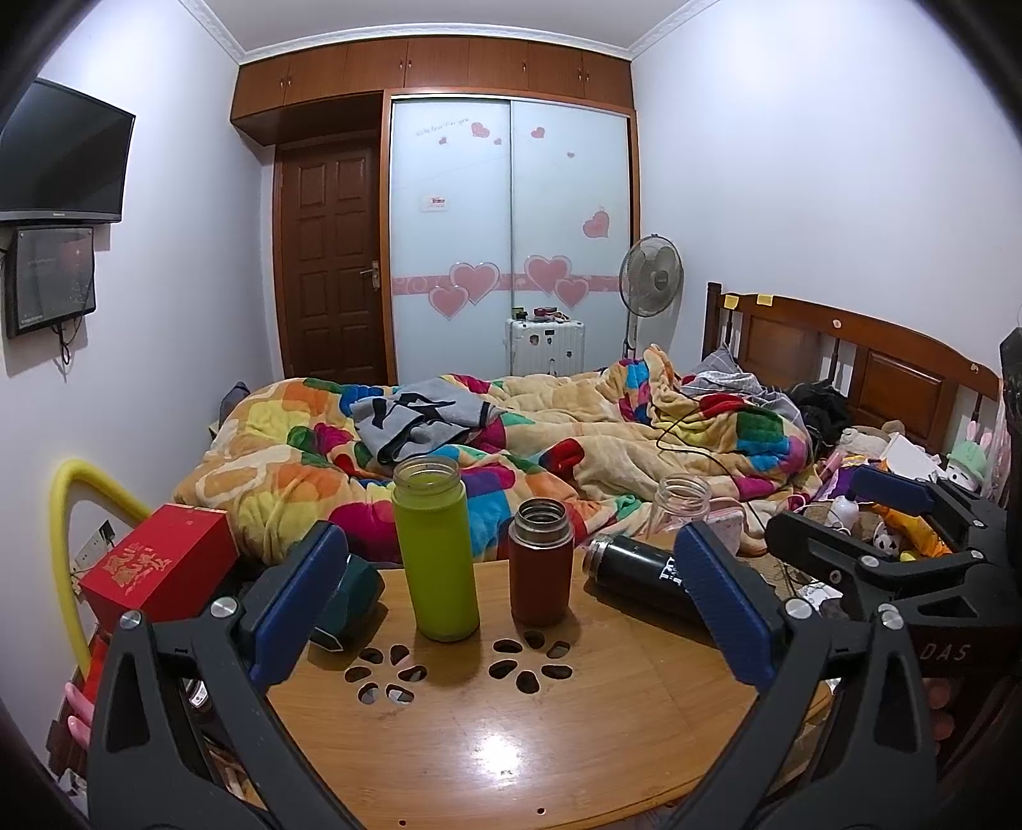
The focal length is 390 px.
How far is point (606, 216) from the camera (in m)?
2.179
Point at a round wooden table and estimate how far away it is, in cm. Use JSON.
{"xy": [485, 733], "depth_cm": 23.8}
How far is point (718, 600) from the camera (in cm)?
8.5
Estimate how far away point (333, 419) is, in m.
1.066
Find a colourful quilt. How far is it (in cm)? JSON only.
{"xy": [511, 440], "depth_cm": 91.9}
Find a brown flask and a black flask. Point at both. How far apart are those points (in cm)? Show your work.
Brown flask: pixel (540, 562), depth ≈ 32.8 cm
Black flask: pixel (646, 571), depth ≈ 35.9 cm
Offset in the image plane ≈ 11.4 cm
Depth offset = 35.9 - 32.8 = 3.1 cm
Total distance = sqrt(offset in the image plane^2 + depth offset^2) = sqrt(11.4^2 + 3.1^2) = 11.8 cm
